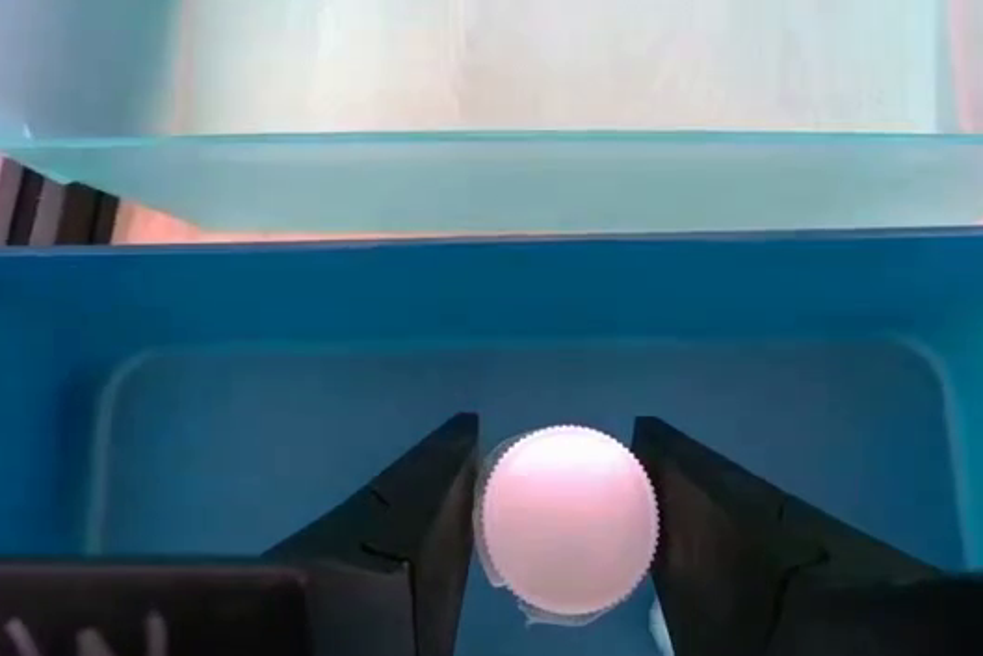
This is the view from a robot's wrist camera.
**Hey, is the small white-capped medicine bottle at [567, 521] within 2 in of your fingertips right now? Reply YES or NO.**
YES

